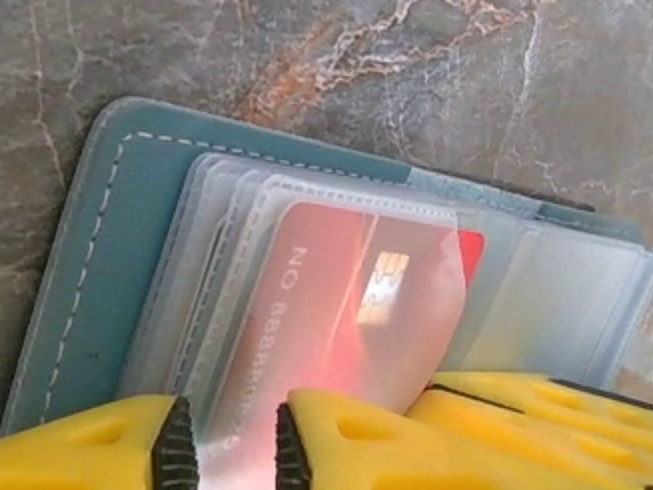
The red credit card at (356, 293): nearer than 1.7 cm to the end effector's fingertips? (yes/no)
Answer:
no
